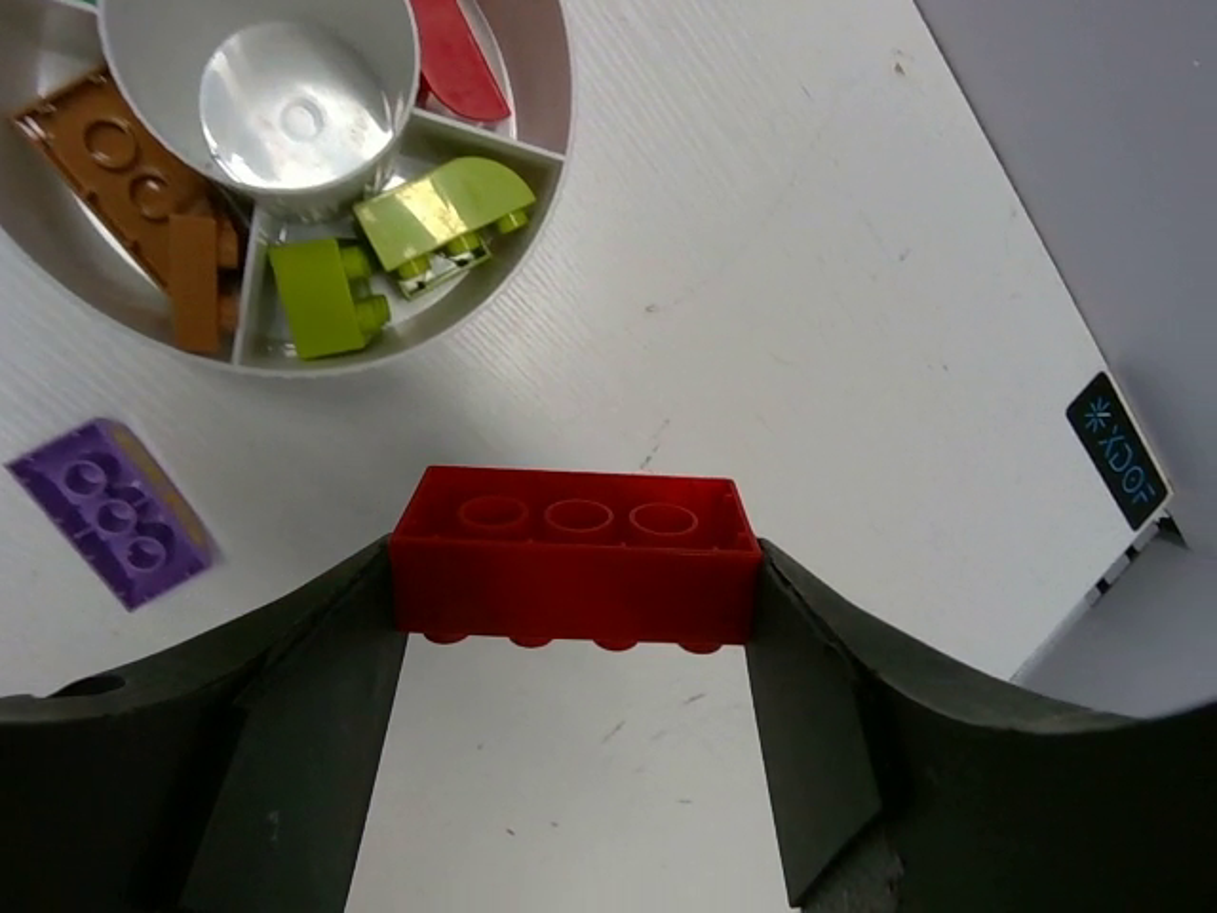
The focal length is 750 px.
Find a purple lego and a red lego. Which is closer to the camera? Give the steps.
Purple lego: pixel (96, 480), depth ~ 25.1 cm
Red lego: pixel (525, 556), depth ~ 12.7 cm
Comparison: 12.7 < 25.1
Closer: red lego
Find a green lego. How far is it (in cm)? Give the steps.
Pixel: (442, 213)
Opposite edges: (376, 254), (526, 183)
Size in pixels = sqrt((526 - 376)**2 + (254 - 183)**2) = 166 px
Physical size ~ 4.6 cm
Depth = focal length * physical size / size in pixels = 750 * 4.6 / 166 = 20.8 cm
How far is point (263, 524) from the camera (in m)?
0.290
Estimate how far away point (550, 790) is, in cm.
36.2
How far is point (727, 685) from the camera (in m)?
0.381
